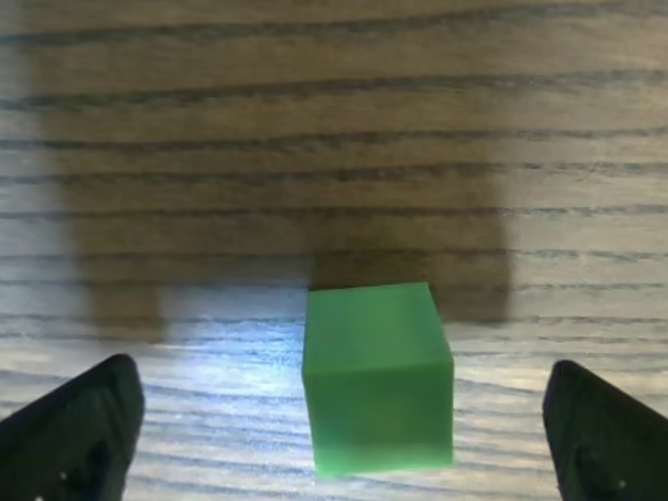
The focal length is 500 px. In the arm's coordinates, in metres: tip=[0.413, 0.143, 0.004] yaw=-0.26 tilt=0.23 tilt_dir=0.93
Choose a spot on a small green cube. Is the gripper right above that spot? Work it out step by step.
Small green cube: pixel (378, 376)
Going straight down, the gripper lands at: (345, 379)
Offset right in the picture ≈ 0.005 m
Offset up in the picture ≈ 0.008 m
Picture right, in the arm's axes = (cos(yaw), sin(yaw)) = (cos(-0.26), sin(-0.26)) = (0.966, -0.257)
Picture up, in the arm's axes = (-sin(yaw), cos(yaw)) = (0.257, 0.966)
Move = offset right × picture right + offset up × picture up = 0.005 × (0.966, -0.257) + 0.008 × (0.257, 0.966) = (0.007, 0.006) m
New position = tip + move = (0.413, 0.143) + (0.007, 0.006) = (0.420, 0.149) m
Distance to move = √(0.007² + 0.006²) = 0.009 m
Lined up (within 0.02 m)? 0.009 < 0.02, so yes
